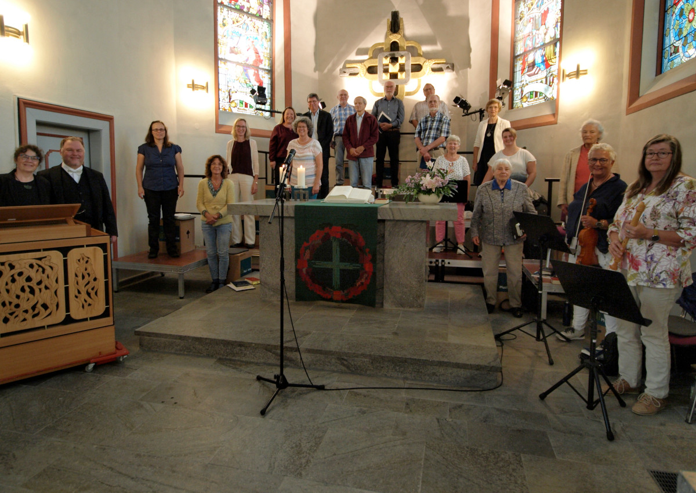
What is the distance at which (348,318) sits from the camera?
4.09 m

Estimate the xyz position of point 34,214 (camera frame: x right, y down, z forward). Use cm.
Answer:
(-221, -22, 328)

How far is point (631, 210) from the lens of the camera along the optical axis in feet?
9.66

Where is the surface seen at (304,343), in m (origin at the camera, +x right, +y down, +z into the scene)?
(-0.33, 0.73, 3.54)

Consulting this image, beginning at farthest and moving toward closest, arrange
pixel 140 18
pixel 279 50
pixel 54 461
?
pixel 279 50, pixel 140 18, pixel 54 461

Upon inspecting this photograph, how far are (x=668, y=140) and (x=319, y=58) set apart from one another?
332 inches

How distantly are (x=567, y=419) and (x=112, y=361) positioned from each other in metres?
3.25

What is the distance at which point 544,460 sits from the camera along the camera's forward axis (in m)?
2.35

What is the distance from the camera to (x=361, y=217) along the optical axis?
165 inches

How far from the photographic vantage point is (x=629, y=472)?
7.46 feet

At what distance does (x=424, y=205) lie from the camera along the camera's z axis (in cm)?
455

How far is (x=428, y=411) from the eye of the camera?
9.39 ft

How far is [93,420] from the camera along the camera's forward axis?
274 centimetres

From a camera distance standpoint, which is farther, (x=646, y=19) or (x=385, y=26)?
(x=385, y=26)

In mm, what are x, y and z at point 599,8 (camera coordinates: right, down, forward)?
(3685, -3490, 6816)

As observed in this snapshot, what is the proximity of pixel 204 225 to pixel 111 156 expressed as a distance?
70.6 inches

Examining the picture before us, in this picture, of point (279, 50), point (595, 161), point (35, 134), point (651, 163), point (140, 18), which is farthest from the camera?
point (279, 50)

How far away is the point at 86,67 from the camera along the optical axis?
228 inches

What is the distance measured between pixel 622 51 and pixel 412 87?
4123 mm

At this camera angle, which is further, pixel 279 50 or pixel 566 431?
pixel 279 50

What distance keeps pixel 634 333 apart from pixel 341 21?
8959mm

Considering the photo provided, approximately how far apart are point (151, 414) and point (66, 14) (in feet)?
16.5

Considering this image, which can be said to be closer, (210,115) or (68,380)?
(68,380)
